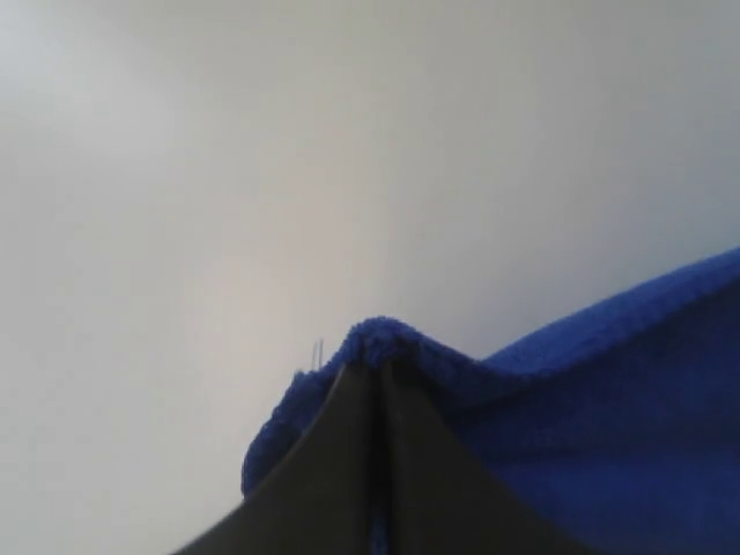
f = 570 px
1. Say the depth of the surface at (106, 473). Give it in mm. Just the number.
259
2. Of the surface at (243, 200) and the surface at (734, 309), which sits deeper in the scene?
surface at (243, 200)
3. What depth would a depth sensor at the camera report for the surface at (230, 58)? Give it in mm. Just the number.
276
